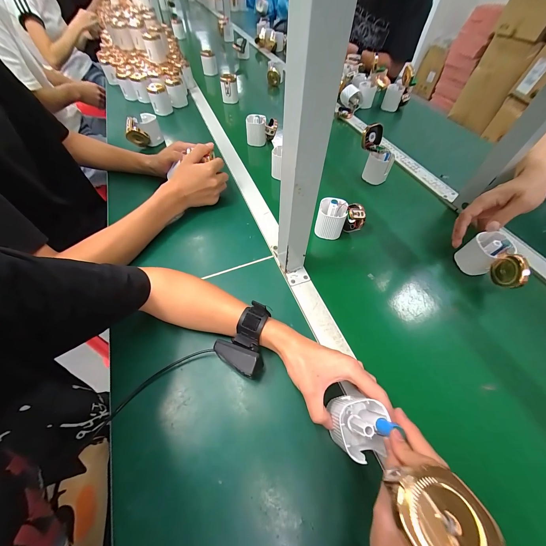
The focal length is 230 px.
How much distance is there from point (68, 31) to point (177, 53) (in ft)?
3.42

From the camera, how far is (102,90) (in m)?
1.02

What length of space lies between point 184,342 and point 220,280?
0.403ft

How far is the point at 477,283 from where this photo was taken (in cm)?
43.9

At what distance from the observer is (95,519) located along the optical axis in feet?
0.91

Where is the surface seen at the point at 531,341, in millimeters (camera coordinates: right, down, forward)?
(423, 112, 382)

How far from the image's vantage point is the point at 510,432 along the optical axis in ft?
1.19

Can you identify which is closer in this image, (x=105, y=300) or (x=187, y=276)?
(x=105, y=300)

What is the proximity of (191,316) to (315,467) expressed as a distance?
0.24 metres

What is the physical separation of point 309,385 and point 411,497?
130 millimetres

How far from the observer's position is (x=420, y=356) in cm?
46.7

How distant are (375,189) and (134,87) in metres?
0.92

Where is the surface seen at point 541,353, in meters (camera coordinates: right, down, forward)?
(0.426, 0.128, 0.371)

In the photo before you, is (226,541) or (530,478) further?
(530,478)

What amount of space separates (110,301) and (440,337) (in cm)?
54.1

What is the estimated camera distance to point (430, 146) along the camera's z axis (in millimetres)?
893

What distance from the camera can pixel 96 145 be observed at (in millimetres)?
582

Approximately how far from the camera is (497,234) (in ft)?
1.34

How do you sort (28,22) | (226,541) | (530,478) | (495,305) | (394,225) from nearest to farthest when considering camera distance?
1. (226,541)
2. (530,478)
3. (495,305)
4. (394,225)
5. (28,22)

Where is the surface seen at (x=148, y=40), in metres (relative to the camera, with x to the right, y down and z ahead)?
(-0.480, -0.898, 0.902)

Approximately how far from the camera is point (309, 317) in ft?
1.25

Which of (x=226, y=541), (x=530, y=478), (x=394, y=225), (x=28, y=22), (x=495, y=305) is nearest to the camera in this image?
(x=226, y=541)
